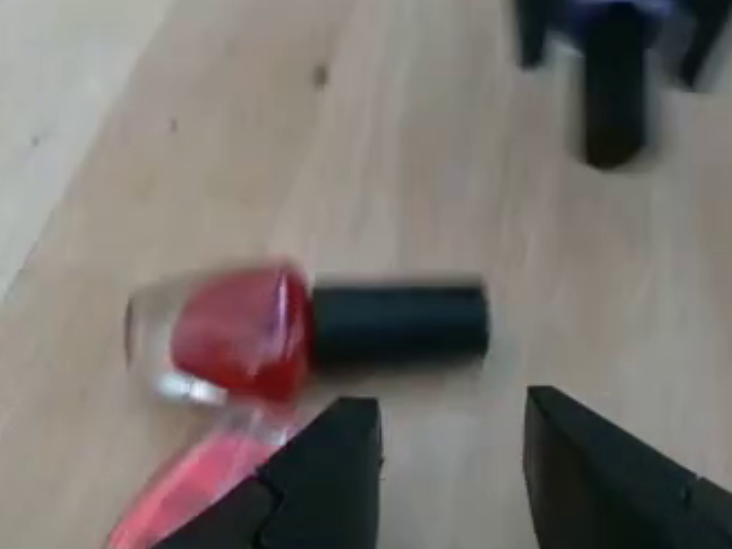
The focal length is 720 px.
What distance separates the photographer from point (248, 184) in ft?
0.52

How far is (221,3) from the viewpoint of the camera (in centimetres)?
19.6

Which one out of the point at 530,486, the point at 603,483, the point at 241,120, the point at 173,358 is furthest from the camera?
the point at 241,120

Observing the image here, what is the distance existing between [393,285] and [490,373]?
0.081 feet

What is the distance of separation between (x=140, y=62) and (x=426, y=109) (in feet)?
0.24

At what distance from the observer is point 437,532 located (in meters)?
0.12

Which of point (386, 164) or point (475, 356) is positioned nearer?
point (475, 356)

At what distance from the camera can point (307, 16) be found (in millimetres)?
193

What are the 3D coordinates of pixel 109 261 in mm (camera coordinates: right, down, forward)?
(-53, -3, 148)

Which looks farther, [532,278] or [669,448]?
[532,278]

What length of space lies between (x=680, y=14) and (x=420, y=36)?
0.228ft

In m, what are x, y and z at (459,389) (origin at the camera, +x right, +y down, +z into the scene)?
(0.017, 0.021, 0.132)

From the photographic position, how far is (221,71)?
181 mm

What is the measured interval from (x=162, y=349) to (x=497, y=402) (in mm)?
61

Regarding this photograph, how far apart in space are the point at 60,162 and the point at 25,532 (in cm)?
8.3

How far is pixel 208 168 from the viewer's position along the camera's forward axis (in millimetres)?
162

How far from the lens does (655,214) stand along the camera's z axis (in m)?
0.16

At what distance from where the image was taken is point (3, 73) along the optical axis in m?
0.18

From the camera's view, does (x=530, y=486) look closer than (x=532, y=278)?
Yes

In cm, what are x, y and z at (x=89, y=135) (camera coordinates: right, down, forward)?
(-6.4, -3.2, 16.8)

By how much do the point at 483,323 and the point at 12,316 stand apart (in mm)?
91

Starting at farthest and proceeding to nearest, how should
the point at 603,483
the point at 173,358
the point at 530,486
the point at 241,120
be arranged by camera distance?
the point at 241,120 → the point at 173,358 → the point at 530,486 → the point at 603,483

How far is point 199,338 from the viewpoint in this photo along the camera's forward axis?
0.406 feet
